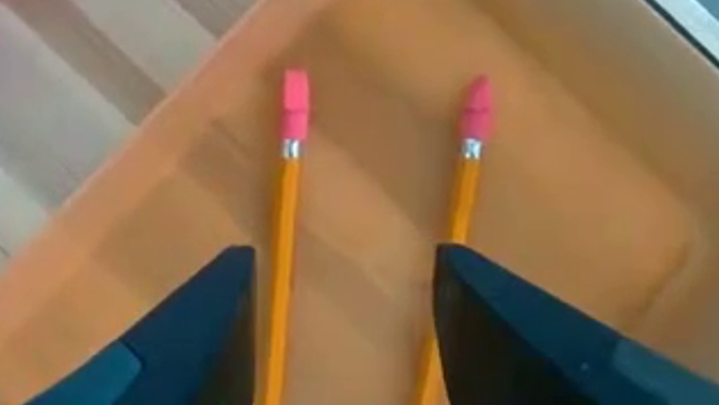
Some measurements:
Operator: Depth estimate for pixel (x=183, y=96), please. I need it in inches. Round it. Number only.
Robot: 9
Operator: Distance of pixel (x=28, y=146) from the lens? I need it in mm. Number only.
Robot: 256
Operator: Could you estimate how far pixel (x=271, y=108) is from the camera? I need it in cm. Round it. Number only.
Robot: 27
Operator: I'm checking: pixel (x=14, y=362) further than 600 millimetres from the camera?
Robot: nope
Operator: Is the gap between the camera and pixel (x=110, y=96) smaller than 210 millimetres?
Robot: nope
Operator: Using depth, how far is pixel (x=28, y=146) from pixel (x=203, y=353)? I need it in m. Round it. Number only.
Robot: 0.22
